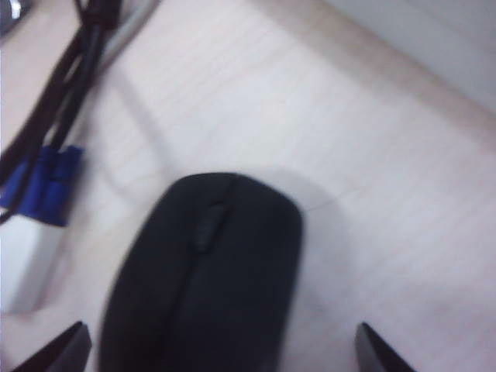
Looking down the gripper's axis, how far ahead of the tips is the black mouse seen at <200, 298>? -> 1.2 centimetres
